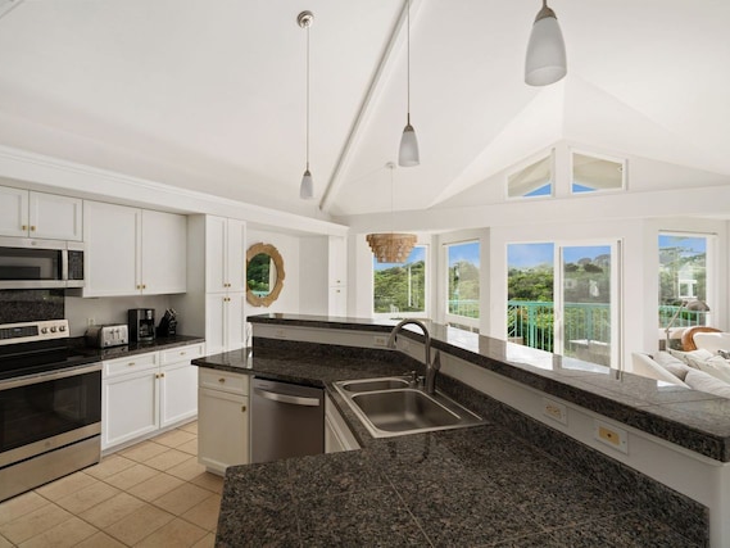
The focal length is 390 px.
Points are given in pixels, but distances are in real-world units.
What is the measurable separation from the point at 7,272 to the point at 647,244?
6.37m

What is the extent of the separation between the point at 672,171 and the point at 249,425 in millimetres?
5203

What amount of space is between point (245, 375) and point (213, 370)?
294 millimetres

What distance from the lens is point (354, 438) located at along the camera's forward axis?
1.54 m

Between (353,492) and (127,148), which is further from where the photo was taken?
(127,148)

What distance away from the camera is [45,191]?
2.85 metres

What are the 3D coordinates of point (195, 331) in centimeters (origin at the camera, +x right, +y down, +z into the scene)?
(-170, 58, 393)

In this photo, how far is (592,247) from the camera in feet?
16.6

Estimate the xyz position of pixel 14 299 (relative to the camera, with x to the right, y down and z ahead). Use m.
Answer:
(-2.67, 0.20, 2.97)

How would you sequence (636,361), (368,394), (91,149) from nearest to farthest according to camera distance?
(368,394) → (91,149) → (636,361)

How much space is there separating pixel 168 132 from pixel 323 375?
8.04 ft

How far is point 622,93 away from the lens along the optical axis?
11.6 feet

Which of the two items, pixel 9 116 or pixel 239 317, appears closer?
pixel 9 116

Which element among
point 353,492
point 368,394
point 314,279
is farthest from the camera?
point 314,279

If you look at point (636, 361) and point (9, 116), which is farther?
point (636, 361)

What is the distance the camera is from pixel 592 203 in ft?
16.2

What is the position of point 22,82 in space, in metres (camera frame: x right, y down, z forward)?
(-2.14, -1.20, 2.44)

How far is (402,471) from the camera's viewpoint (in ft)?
3.73

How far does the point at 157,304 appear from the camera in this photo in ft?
13.2

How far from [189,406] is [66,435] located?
107cm

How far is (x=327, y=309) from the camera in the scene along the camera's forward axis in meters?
5.74

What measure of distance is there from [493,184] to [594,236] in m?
1.42

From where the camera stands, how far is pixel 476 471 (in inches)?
45.1
